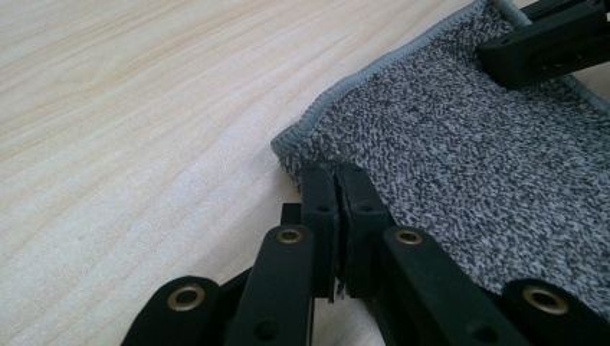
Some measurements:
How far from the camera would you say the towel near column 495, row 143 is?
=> approximately 0.112 m
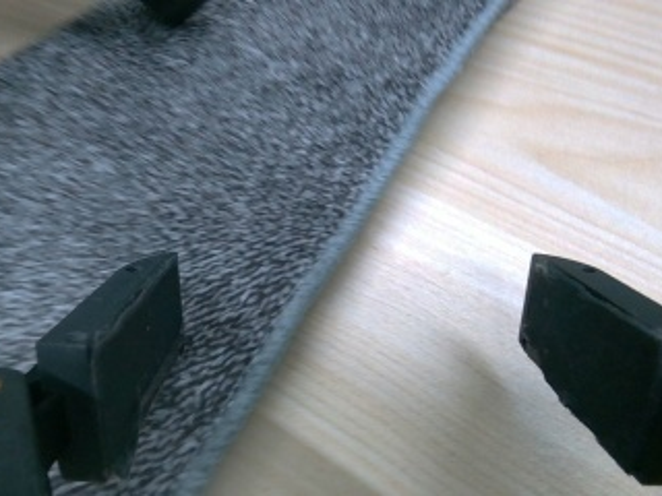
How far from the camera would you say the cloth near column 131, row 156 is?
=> approximately 0.121 m
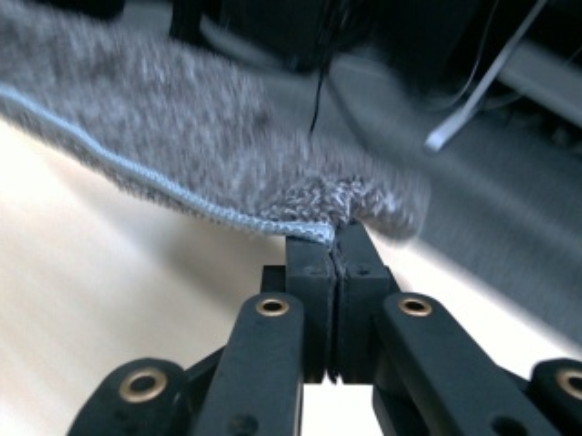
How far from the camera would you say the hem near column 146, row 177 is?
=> approximately 0.139 m
